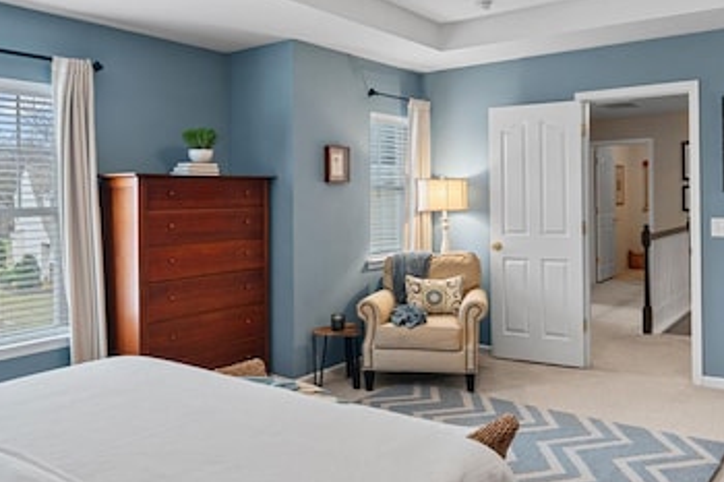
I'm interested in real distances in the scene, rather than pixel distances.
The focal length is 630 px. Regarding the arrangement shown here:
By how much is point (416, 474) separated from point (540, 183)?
3631 mm

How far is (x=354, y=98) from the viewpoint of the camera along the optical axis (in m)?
4.88

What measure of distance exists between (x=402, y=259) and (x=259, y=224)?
110 cm

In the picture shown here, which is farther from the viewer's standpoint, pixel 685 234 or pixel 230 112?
pixel 685 234

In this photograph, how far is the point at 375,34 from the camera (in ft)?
13.8

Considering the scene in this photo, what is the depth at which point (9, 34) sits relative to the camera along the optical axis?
3670 mm

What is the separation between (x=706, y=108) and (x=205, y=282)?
3.55 metres

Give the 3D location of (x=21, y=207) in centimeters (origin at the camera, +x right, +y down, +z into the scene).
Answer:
(-192, -20, 382)

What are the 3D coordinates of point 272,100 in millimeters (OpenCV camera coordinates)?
(-629, -1023, 4559)

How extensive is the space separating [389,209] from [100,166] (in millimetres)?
2288

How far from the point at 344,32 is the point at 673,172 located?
242 inches

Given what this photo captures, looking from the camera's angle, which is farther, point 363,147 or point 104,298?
point 363,147

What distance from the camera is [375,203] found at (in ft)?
17.3

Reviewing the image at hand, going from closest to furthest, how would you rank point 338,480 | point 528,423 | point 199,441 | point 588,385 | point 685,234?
point 338,480 < point 199,441 < point 528,423 < point 588,385 < point 685,234

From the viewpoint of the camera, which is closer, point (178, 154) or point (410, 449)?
point (410, 449)

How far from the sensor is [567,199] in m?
4.68

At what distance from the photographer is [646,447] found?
3181 mm

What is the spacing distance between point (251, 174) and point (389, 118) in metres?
1.30

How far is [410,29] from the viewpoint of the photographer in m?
4.39

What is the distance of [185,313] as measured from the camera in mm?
4077

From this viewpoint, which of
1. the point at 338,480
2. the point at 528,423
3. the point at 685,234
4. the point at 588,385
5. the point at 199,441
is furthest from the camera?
the point at 685,234

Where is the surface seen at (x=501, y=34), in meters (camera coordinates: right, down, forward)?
(1.03, -1.52, 4.41)

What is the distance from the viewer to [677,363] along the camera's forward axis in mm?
4748
